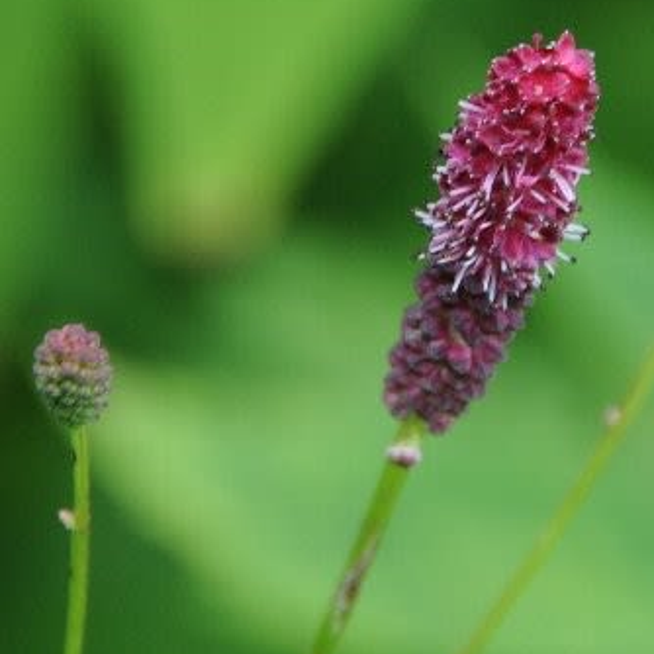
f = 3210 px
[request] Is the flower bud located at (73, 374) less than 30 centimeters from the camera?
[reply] Yes
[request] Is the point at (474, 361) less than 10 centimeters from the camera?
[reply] No
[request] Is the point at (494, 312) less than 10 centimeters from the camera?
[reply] No
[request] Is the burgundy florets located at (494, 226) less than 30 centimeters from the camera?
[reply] Yes
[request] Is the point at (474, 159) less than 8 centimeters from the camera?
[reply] No
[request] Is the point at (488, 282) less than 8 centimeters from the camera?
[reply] No
